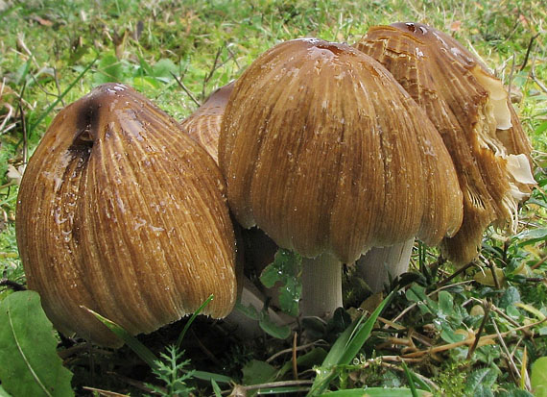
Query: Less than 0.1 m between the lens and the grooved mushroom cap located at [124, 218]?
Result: No
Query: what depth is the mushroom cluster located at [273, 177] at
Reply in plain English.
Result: About 0.190 m from the camera.
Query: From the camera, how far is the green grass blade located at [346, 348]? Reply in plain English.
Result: Somewhere near 0.207 m.
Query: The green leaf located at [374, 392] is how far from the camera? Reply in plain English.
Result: I'd estimate 0.196 m.
